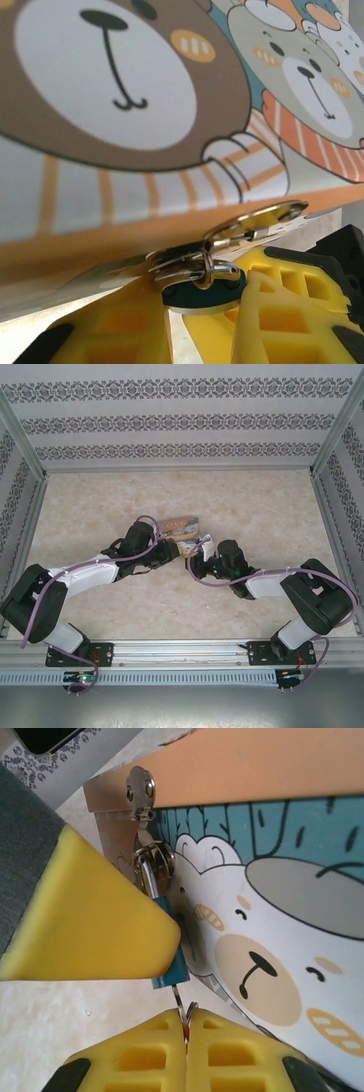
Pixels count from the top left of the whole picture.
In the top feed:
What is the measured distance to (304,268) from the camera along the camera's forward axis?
0.124 m

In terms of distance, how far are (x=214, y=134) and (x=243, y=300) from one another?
0.043 metres

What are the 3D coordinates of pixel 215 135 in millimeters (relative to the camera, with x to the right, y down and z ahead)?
(7, -9, 60)

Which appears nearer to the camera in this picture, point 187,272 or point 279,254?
point 187,272

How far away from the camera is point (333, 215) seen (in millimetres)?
520

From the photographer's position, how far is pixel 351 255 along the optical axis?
0.480 feet

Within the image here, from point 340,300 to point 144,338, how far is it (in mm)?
95

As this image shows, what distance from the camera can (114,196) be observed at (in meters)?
0.044

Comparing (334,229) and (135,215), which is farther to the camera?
(334,229)

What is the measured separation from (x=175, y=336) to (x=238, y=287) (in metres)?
0.023

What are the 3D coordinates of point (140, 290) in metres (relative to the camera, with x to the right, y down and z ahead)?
(-0.011, 0.029, 0.081)

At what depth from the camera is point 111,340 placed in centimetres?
6.0

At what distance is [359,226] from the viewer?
600 millimetres

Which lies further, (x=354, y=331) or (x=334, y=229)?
(x=334, y=229)

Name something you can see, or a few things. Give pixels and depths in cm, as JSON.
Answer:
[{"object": "light padlock", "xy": [205, 296], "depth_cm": 8.1}]

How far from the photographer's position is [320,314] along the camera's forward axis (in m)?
0.067

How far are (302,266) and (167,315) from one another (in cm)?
8.0

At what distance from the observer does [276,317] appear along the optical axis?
0.070 m
